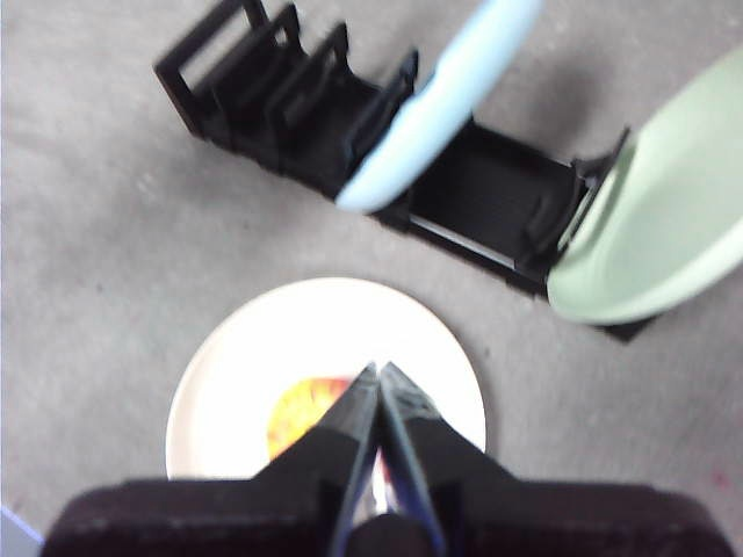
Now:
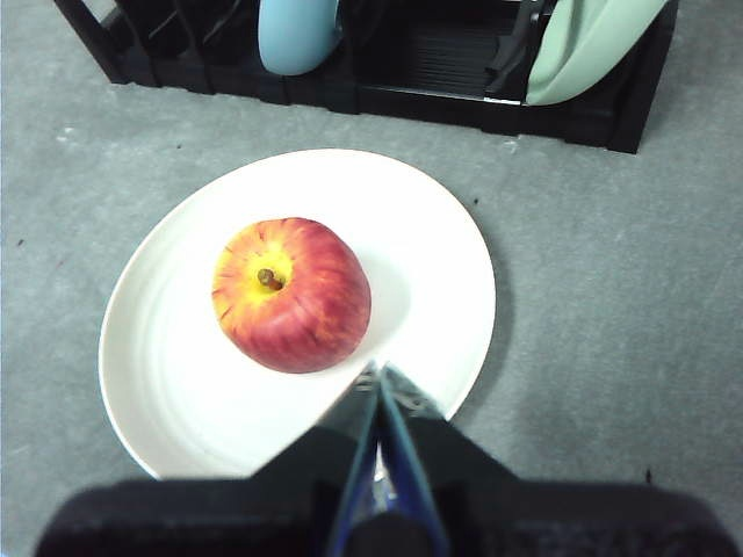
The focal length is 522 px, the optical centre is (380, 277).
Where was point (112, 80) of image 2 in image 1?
[191, 132]
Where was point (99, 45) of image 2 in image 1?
[188, 111]
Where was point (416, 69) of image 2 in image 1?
[463, 204]
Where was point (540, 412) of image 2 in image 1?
out of view
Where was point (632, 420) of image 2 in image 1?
out of view
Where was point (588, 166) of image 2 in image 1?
[585, 346]
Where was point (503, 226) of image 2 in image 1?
[504, 385]
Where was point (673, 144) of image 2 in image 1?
[659, 344]
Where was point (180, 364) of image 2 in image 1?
[226, 449]
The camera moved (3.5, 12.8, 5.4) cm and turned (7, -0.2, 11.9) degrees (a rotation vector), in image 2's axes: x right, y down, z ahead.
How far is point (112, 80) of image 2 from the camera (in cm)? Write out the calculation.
Same point in image 1: (191, 132)
Lens distortion: small
With the camera's turn undone = (191, 132) rotated by (-7, 0.2, -11.9) degrees = (178, 239)
Parallax in y = 239 - 80 = 159 px
Pixels from centre = 239 - 277 = -38 px
Depth = (focal length · move down - pixels from centre · move ahead) / parallax = (522 · 12.8 - (-38) · 5.4) / 159 = (6681.6 - (-205.2)) / 159 = 6886.8 / 159 = 43.3 cm
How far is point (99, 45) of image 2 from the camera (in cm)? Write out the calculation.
Same point in image 1: (188, 111)
Lens distortion: small
With the camera's turn undone = (188, 111) rotated by (-7, 0.2, -11.9) degrees = (172, 220)
Parallax in y = 220 - 45 = 175 px
Pixels from centre = 220 - 277 = -57 px
Depth = (focal length · move down - pixels from centre · move ahead) / parallax = (522 · 12.8 - (-57) · 5.4) / 175 = (6681.6 - (-307.8)) / 175 = 6989.4 / 175 = 39.9 cm
